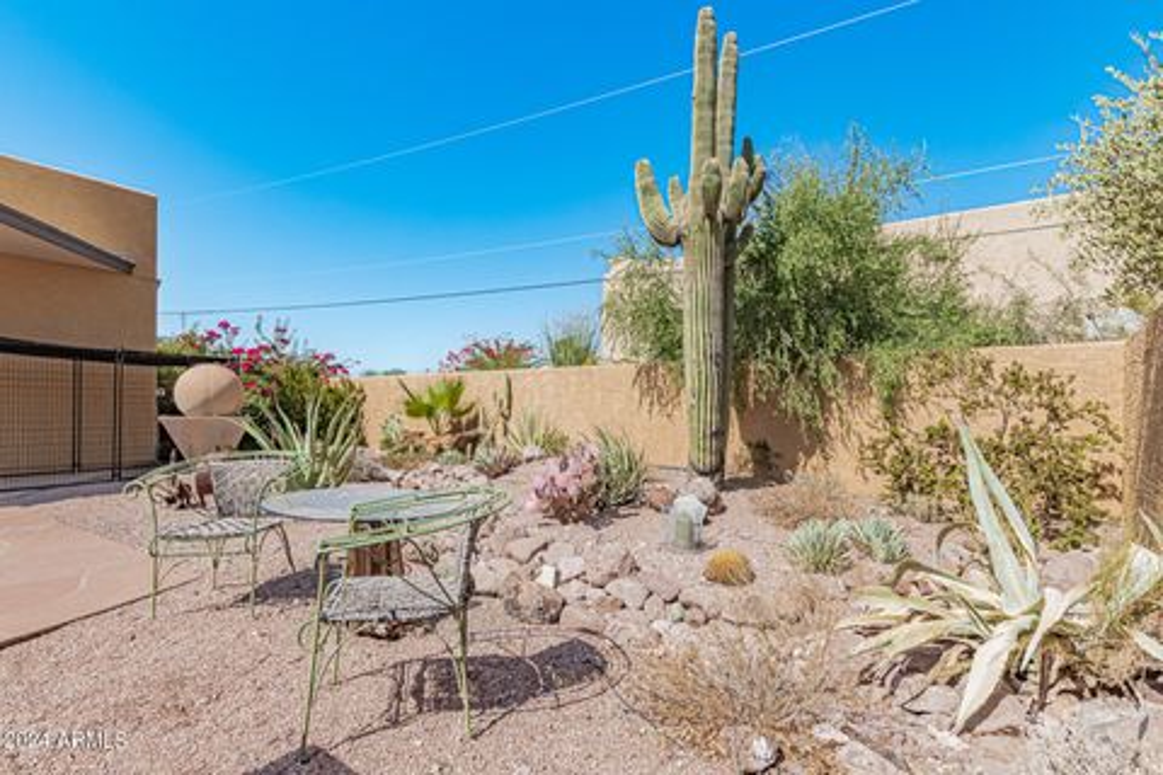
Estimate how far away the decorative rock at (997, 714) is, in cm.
224.8
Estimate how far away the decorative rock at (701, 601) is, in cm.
348.2
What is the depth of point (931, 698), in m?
2.396
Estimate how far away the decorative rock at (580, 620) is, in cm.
341.2
